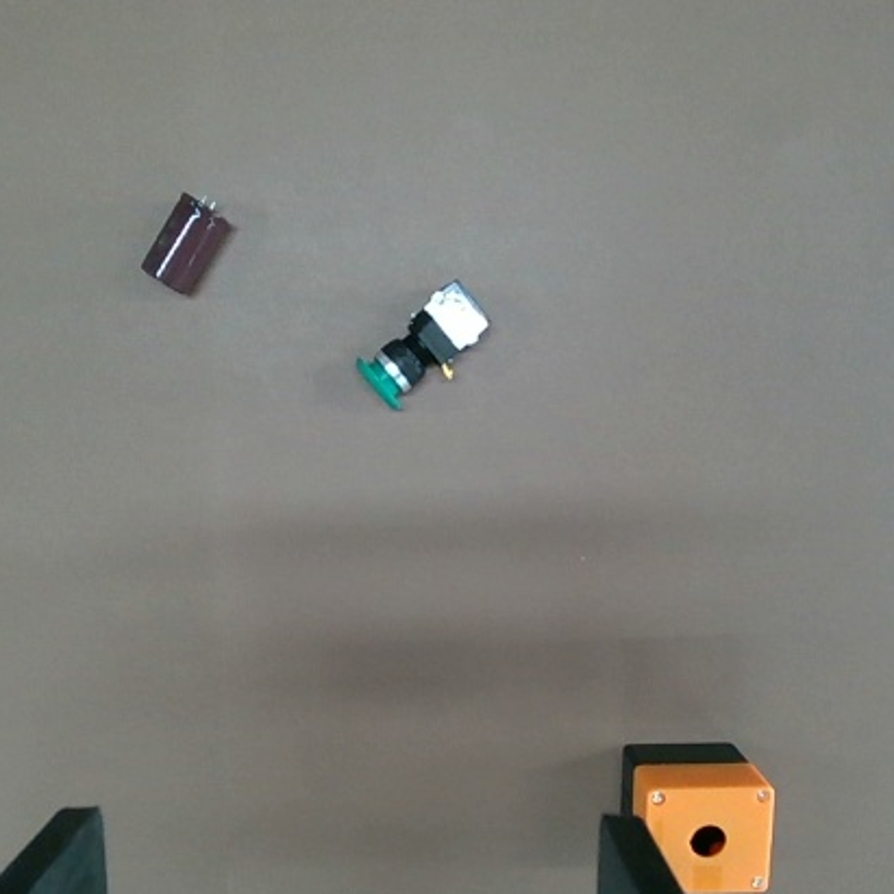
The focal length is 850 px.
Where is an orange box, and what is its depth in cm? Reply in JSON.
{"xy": [705, 803], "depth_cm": 50.2}
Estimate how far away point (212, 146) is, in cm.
49.6
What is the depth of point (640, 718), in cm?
55.7
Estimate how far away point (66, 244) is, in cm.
50.7
